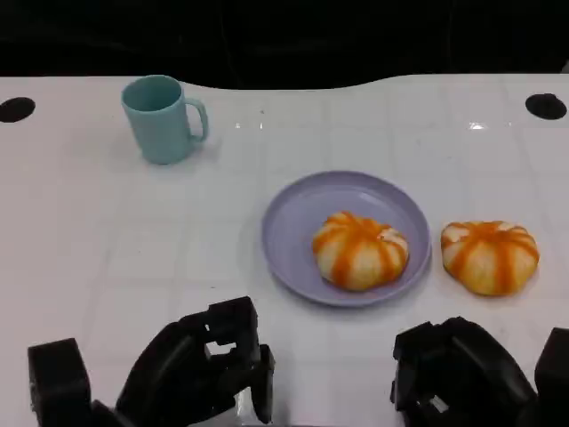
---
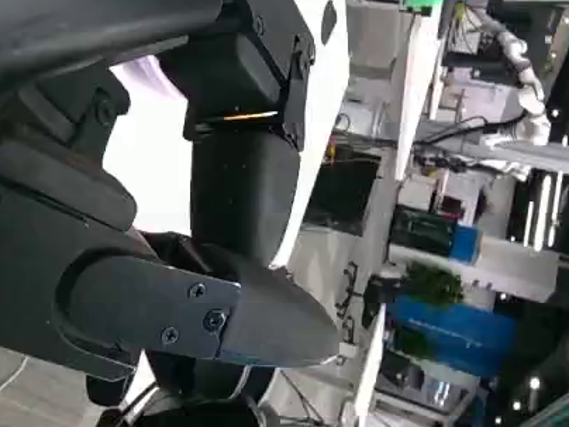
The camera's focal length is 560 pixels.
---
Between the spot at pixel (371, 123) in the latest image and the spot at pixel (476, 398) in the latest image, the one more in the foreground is the spot at pixel (371, 123) in the latest image.
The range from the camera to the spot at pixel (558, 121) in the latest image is 5.07 metres.
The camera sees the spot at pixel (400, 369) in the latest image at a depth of 5.06 metres.
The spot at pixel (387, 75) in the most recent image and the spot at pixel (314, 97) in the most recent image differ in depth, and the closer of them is the spot at pixel (314, 97) in the most recent image.
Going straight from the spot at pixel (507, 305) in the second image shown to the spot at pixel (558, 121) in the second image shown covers 1.68 metres.
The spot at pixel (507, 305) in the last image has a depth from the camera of 4.89 metres.
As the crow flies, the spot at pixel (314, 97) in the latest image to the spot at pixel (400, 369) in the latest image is 4.70 metres.
